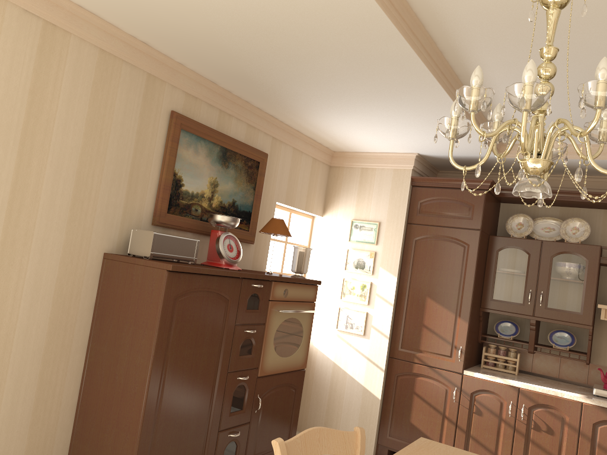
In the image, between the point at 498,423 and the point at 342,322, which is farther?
the point at 342,322

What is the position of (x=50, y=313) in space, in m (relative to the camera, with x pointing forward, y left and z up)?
(2.57, 1.24, -0.42)

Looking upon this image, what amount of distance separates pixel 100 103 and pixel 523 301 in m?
3.35

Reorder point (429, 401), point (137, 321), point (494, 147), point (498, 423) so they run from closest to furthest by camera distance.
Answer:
point (494, 147) < point (137, 321) < point (498, 423) < point (429, 401)

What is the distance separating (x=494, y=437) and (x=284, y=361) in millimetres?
1675

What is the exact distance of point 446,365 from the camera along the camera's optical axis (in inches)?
160

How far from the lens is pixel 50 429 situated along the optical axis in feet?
8.60

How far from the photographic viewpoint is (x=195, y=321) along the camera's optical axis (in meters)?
2.75

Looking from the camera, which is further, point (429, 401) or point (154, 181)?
point (429, 401)

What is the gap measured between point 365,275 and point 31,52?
300 centimetres

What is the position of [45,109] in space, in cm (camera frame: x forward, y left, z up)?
(245, 120, 55)

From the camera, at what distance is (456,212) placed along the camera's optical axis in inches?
166

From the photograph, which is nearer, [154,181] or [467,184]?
[154,181]

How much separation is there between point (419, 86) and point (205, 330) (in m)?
1.76

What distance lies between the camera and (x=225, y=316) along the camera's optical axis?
2.96 m

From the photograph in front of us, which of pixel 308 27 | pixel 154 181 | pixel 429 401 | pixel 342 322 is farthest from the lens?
pixel 342 322

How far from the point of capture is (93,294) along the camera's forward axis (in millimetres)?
2769

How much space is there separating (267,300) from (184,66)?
1.50 m

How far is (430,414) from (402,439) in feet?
1.05

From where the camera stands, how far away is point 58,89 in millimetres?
2497

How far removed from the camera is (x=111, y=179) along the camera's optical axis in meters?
2.80

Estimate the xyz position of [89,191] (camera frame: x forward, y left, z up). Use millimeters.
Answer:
(2692, 1094, 187)

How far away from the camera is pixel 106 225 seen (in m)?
2.80
